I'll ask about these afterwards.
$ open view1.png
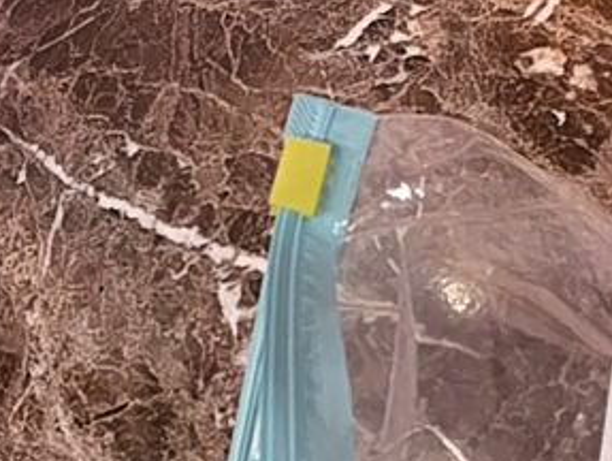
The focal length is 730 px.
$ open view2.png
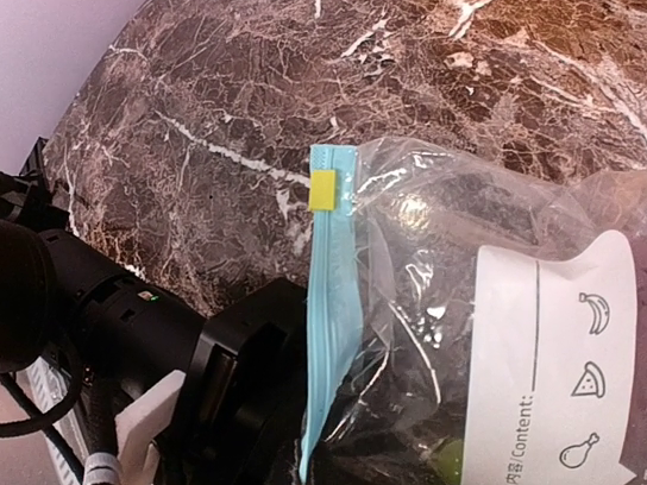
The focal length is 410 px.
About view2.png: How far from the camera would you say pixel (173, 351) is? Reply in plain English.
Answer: In camera coordinates, pixel (173, 351) has a depth of 128 mm.
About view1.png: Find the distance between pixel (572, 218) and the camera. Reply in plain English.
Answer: In camera coordinates, pixel (572, 218) has a depth of 192 mm.
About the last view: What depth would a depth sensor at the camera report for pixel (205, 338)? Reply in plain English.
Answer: The distance from the camera to pixel (205, 338) comes out to 104 mm.
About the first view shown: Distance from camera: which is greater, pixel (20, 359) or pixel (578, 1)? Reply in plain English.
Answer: As for pixel (20, 359) and pixel (578, 1), the farther away is pixel (20, 359).
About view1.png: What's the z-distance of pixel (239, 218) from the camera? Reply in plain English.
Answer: By my estimate, pixel (239, 218) is 256 mm from the camera.
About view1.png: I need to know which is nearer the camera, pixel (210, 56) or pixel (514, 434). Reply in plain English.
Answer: Between pixel (210, 56) and pixel (514, 434), the one more in the foreground is pixel (514, 434).
